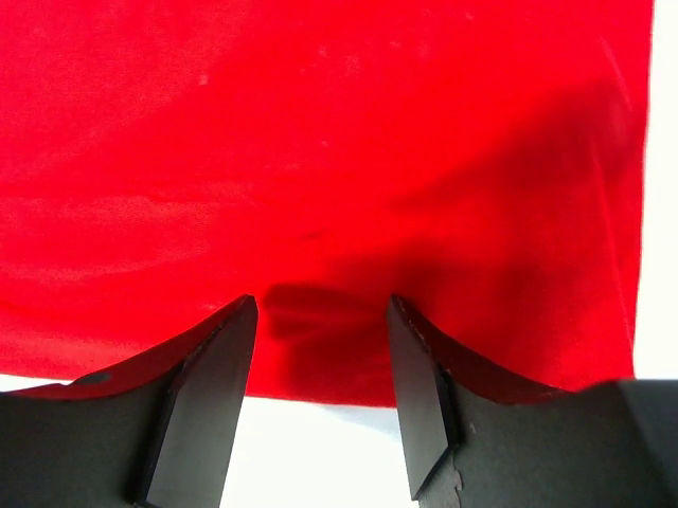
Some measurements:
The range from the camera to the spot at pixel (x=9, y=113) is 15.3 cm.
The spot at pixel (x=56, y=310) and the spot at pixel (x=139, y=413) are 13.9 cm apart.
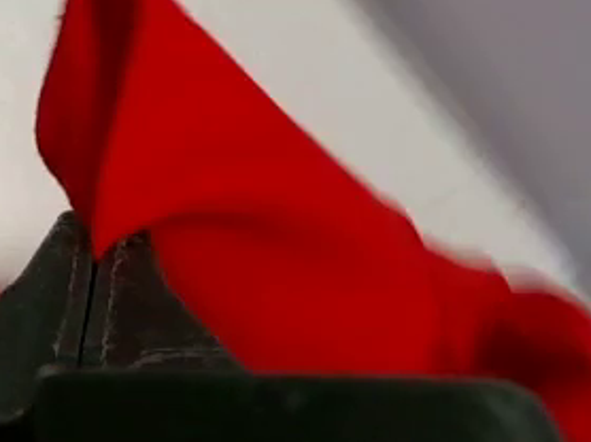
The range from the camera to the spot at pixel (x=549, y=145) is 69.7 cm.
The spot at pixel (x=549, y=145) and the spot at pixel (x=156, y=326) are 64.4 cm apart.
